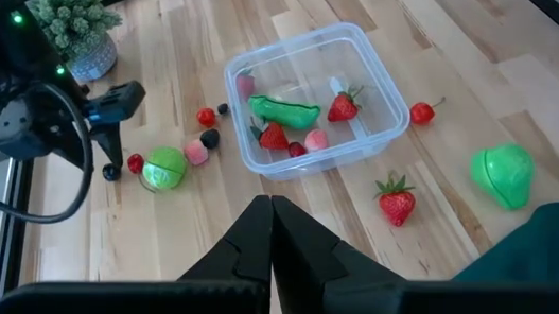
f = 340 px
If this photo were flipped vertically, would the strawberry at x=396, y=198 appear on the left or right side of the gripper?
Answer:
right
Which of the green pod at x=295, y=115 or the green ball at x=164, y=164 would a right-to-left scan of the image pass over second?
Answer:
the green ball
Were the photo reflected across its horizontal midline, where would the strawberry at x=396, y=198 end up, right or left?
Answer:
right
